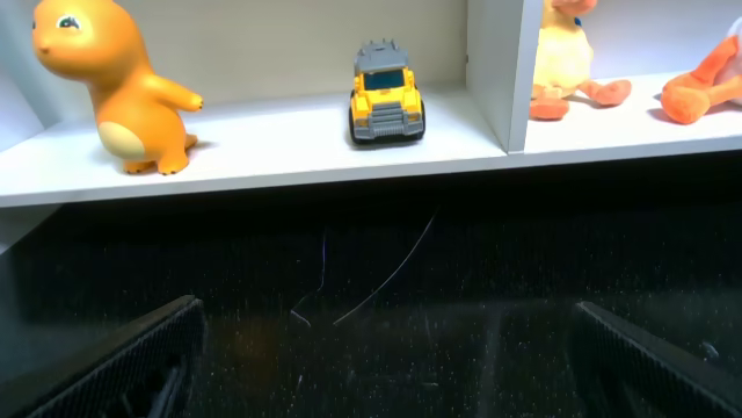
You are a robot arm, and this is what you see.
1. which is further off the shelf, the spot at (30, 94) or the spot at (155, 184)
spot at (30, 94)
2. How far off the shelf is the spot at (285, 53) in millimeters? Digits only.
50
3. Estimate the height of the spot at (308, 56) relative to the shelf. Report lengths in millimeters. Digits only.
44
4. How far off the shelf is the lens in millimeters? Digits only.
145
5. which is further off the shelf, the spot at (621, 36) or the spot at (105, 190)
spot at (621, 36)
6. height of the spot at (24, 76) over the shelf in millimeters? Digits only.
61
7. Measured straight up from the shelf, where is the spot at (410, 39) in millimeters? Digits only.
51
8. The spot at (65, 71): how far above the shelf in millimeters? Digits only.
97
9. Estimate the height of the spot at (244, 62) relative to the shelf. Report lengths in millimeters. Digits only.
45
